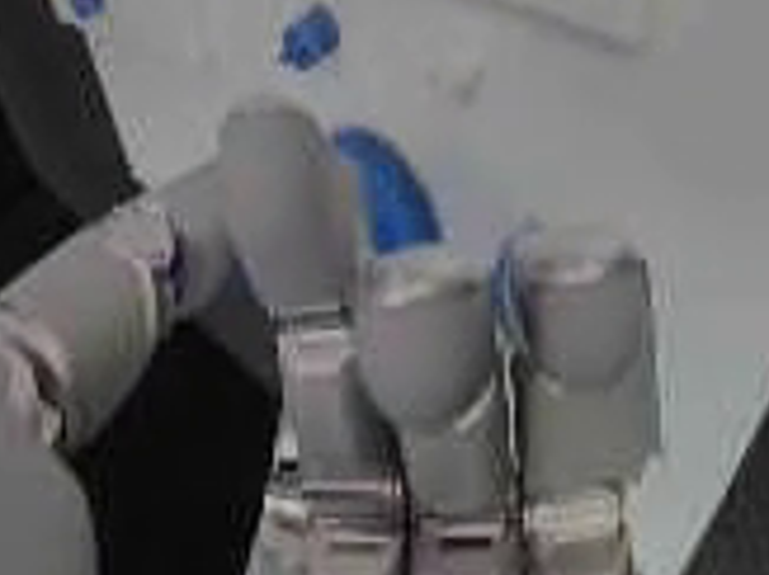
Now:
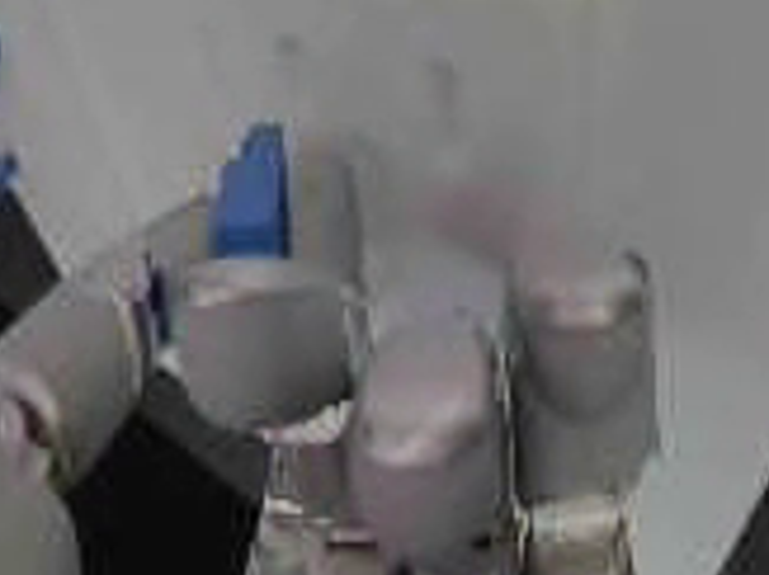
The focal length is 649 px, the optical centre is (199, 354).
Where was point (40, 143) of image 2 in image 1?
out of view
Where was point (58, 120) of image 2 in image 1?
out of view
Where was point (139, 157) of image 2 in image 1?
out of view
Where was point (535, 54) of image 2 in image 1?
out of view
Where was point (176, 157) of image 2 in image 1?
out of view
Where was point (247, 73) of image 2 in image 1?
out of view
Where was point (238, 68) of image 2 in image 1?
out of view
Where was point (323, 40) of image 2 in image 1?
out of view
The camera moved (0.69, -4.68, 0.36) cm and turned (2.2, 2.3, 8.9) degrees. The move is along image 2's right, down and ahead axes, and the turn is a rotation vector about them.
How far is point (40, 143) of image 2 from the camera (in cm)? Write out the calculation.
In image 1: out of view, so can't triangulate
Depth ≈ 26.7 cm
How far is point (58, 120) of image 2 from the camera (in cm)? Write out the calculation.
In image 1: out of view, so can't triangulate
Depth ≈ 23.9 cm
